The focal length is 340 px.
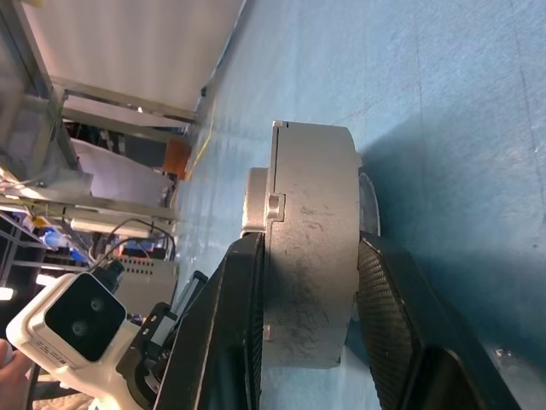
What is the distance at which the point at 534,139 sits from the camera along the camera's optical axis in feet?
0.264

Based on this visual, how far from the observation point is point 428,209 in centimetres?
10.8

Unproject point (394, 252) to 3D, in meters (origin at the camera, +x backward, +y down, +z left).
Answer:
(-0.077, 0.011, -0.029)

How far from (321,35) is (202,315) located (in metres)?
0.216

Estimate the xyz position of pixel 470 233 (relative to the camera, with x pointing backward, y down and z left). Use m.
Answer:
(-0.093, 0.008, -0.056)

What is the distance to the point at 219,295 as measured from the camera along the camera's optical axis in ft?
0.229

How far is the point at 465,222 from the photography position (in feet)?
0.312

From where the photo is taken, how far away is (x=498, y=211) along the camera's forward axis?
0.087 m

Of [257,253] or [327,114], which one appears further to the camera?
[327,114]

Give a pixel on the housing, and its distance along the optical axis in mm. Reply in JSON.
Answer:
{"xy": [311, 170], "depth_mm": 98}

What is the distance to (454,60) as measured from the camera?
108 millimetres

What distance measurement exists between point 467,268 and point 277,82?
255mm

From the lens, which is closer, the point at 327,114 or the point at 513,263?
the point at 513,263

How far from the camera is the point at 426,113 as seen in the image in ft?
0.388

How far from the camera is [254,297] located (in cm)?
7.0

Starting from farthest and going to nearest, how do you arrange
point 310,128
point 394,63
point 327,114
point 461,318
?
point 327,114
point 394,63
point 310,128
point 461,318

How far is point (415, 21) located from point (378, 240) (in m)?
0.100

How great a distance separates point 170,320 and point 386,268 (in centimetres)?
16.8
